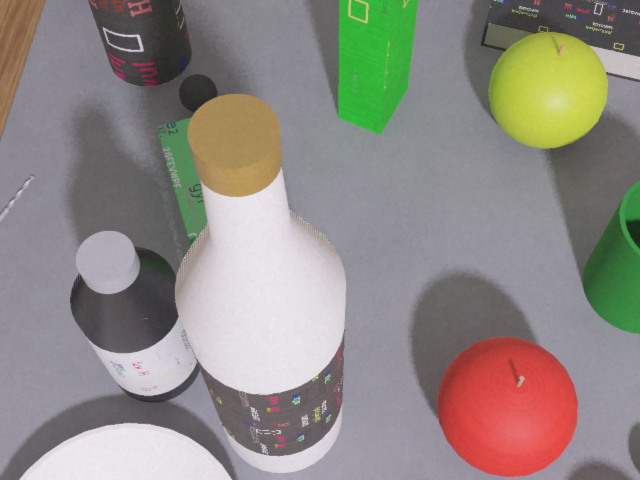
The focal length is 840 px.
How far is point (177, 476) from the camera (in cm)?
50.7
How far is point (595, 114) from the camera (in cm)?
58.7
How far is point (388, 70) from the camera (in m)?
0.582
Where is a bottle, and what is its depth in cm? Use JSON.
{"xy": [132, 317], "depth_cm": 44.6}
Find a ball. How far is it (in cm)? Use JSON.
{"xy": [196, 91], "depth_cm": 62.9}
